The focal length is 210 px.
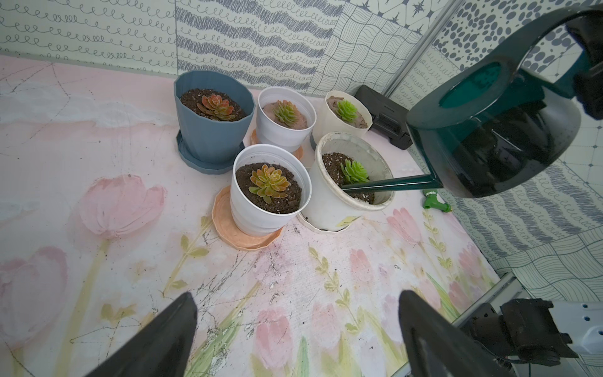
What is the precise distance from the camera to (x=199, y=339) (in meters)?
0.287

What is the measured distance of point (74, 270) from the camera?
27.6 cm

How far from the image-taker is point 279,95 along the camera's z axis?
1.574 ft

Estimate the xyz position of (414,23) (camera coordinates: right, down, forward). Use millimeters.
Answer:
(397, -509, 717)

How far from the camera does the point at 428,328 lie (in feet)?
0.248

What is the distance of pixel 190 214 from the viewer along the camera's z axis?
372 millimetres

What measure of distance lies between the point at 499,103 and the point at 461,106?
0.033m

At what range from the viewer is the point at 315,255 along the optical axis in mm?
422

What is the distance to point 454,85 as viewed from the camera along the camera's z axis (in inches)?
10.45

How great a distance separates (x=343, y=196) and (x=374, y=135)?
20.39 inches

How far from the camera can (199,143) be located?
380 mm

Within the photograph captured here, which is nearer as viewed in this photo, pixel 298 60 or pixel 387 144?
pixel 298 60

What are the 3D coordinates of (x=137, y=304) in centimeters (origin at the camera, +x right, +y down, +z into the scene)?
(-21.4, 15.2, 28.2)

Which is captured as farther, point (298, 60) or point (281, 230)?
point (298, 60)

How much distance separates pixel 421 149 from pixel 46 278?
51.0 centimetres

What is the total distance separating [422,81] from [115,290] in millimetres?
1037

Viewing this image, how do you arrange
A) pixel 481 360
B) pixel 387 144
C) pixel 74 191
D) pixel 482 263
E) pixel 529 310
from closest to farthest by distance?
pixel 481 360, pixel 74 191, pixel 529 310, pixel 482 263, pixel 387 144

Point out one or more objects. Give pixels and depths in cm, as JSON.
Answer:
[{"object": "cream pot", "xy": [329, 208], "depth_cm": 38.2}, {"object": "succulent", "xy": [354, 170], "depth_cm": 41.0}]
